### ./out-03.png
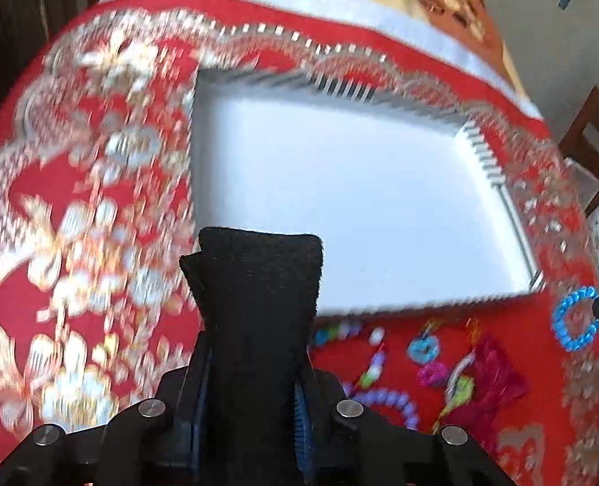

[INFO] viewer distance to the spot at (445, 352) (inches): 10.2
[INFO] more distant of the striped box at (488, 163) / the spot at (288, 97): striped box at (488, 163)
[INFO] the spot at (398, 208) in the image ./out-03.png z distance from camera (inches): 12.3
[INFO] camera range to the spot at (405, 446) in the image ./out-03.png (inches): 2.7
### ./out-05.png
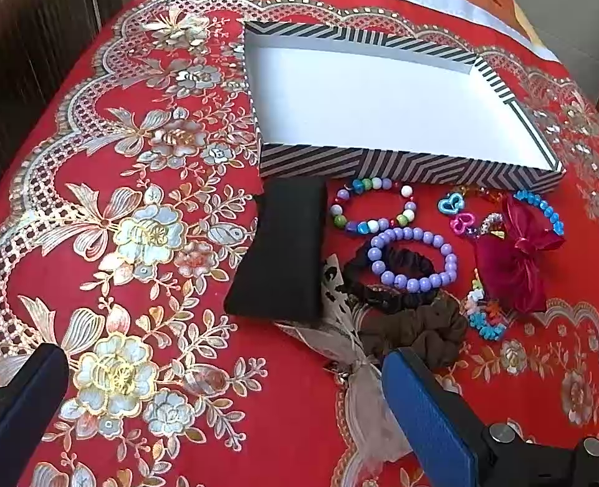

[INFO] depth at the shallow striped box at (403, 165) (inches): 11.9
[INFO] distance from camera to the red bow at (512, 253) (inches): 10.6
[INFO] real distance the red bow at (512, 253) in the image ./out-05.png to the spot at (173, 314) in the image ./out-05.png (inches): 10.0
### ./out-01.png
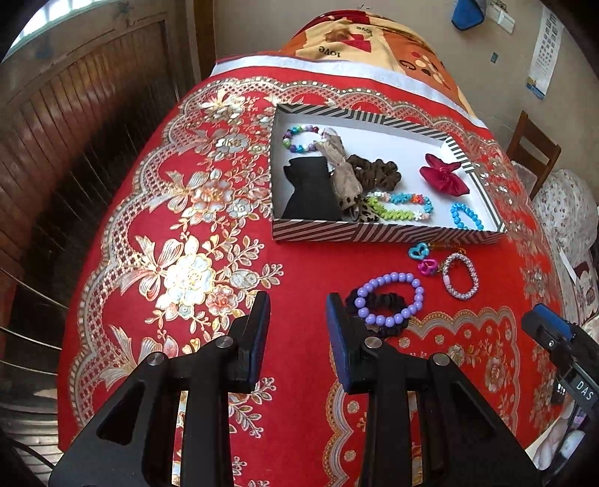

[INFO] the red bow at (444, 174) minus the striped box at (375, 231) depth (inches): 3.0
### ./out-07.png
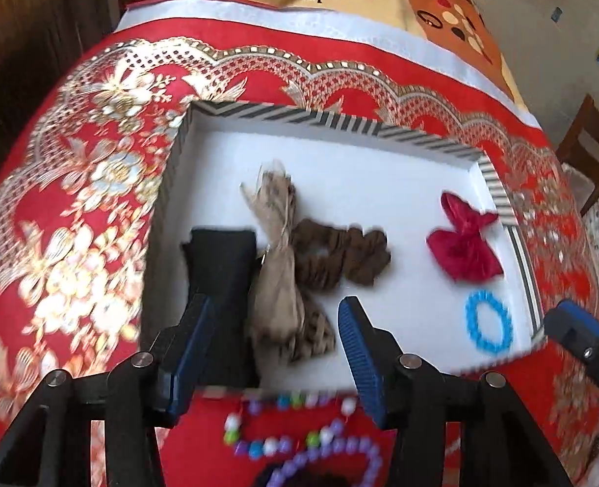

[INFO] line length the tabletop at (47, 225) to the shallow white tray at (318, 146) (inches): 10.2
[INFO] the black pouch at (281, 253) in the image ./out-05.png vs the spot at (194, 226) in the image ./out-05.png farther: spot at (194, 226) in the image ./out-05.png
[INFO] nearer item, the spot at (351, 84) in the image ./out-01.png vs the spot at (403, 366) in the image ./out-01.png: spot at (403, 366) in the image ./out-01.png
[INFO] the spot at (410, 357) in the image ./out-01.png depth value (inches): 2.9
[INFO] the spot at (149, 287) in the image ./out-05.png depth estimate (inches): 9.2
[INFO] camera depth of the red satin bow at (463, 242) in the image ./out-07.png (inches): 9.6
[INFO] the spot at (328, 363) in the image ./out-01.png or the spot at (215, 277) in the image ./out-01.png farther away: spot at (215, 277) in the image ./out-01.png
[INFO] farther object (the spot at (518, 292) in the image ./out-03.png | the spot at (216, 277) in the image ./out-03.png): spot at (518, 292) in the image ./out-03.png
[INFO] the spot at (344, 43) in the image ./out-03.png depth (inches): 14.6
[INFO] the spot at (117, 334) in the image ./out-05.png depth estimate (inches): 8.4
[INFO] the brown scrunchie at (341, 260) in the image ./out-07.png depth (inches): 8.4
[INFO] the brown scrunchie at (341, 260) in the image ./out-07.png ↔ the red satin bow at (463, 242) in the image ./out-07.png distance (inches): 4.8
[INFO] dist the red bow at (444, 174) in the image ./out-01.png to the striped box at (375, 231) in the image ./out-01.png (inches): 7.6
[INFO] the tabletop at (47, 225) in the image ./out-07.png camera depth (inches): 7.4
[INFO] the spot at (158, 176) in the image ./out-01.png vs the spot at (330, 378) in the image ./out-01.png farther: spot at (158, 176) in the image ./out-01.png
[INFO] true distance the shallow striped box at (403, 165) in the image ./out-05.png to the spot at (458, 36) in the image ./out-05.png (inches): 14.1
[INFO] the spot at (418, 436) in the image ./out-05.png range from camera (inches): 3.6
